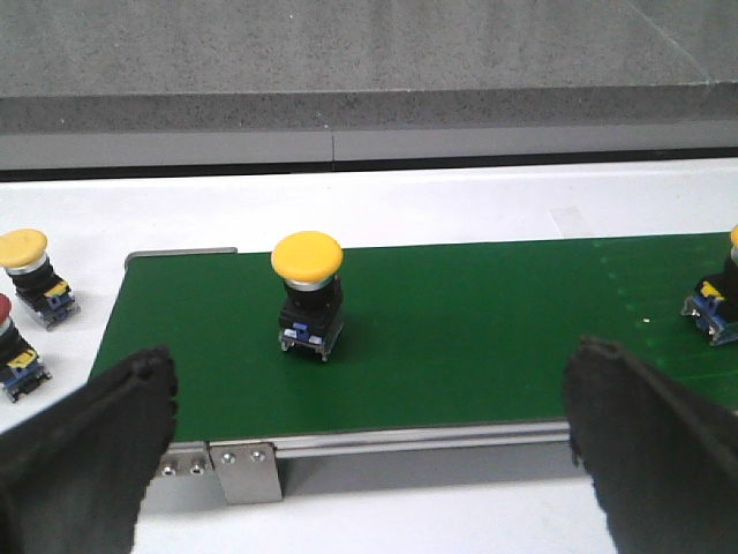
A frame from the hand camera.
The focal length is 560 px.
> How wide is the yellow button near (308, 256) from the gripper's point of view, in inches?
1.5 in
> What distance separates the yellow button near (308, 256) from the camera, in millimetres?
302 mm
